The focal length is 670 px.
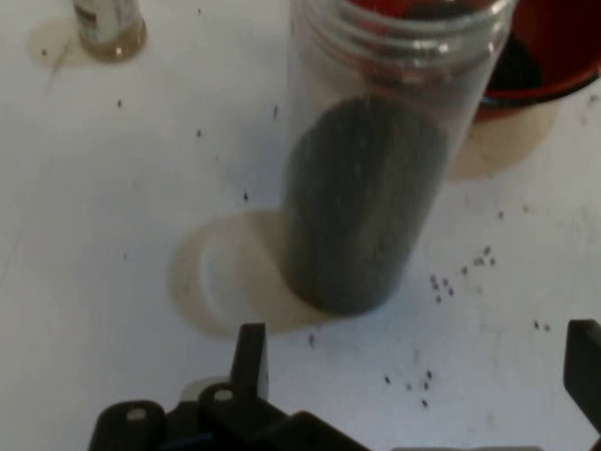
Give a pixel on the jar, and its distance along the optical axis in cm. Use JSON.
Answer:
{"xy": [370, 170], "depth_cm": 22.3}

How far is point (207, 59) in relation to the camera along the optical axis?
39.3 cm

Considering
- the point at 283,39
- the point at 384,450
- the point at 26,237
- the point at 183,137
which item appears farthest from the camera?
the point at 283,39

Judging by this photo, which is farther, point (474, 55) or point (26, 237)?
point (26, 237)

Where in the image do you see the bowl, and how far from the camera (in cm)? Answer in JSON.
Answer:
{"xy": [564, 26], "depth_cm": 38.3}

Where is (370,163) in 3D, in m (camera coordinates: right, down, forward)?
(0.023, -0.020, 0.220)

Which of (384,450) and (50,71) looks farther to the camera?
(50,71)

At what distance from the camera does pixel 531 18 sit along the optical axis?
404mm

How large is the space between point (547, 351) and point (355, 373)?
0.301 ft

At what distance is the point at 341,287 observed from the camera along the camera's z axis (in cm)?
30.1

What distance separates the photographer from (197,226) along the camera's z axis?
341mm

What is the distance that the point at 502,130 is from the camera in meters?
0.381

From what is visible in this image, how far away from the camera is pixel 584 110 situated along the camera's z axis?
0.390 m

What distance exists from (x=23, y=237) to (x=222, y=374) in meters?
0.121

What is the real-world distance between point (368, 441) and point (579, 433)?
0.094 m

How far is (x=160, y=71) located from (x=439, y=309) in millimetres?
204

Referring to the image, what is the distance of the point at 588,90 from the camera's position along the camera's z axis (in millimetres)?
398

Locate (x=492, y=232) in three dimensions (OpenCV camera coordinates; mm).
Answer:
(99, 3, 349)

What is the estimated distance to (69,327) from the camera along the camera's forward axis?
1.029 feet
